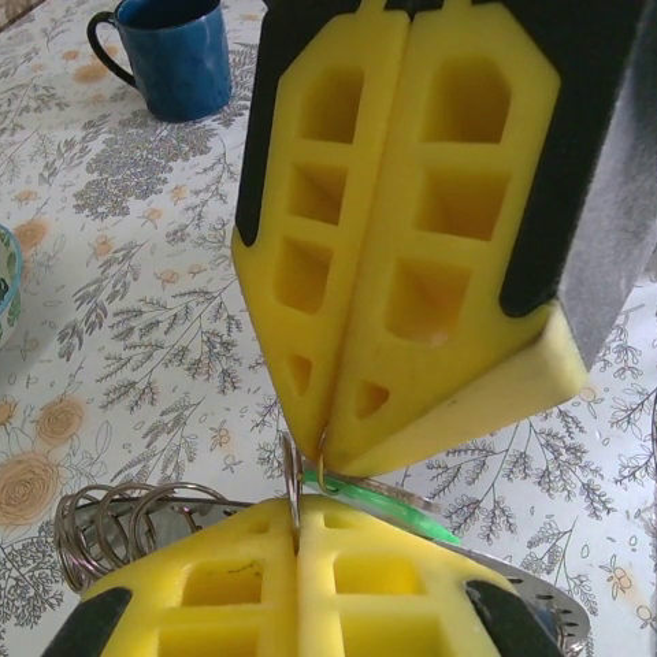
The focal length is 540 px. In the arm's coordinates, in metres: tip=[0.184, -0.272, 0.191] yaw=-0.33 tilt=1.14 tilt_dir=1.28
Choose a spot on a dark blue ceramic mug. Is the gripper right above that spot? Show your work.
Dark blue ceramic mug: pixel (175, 41)
Where the gripper would land: below the image
Error right in the image ~ -0.098 m
Error up in the image ~ 0.407 m
Image right, in the arm's axes = (cos(yaw), sin(yaw)) = (cos(-0.33), sin(-0.33)) = (0.946, -0.324)
Image up, in the arm's axes = (-sin(yaw), cos(yaw)) = (0.324, 0.946)
Move = error right * image right + error up * image up = -0.098 * (0.946, -0.324) + 0.407 * (0.324, 0.946) = (0.039, 0.417) m
Target = tip + move = (0.184, -0.272) + (0.039, 0.417) = (0.223, 0.145) m
Length of the move = sqrt(0.039**2 + 0.417**2) = 0.419 m
Lined up (within 0.02 m)? 0.419 >= 0.02, so no
